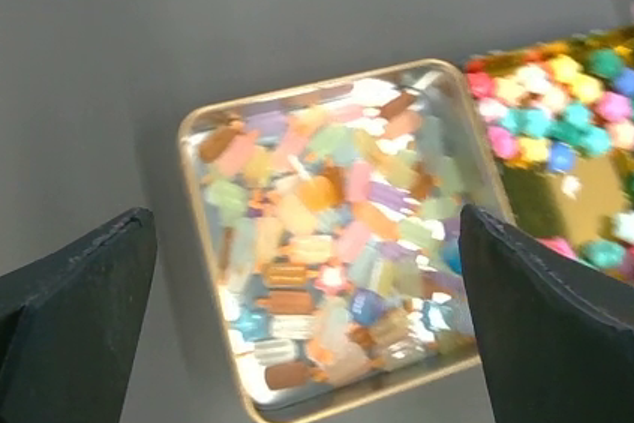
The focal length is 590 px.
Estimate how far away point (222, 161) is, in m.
0.380
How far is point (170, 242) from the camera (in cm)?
37.1
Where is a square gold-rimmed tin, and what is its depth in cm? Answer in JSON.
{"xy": [435, 84], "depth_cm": 39.9}
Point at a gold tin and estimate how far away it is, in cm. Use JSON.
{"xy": [405, 96], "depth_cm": 41.4}
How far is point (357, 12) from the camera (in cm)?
43.6
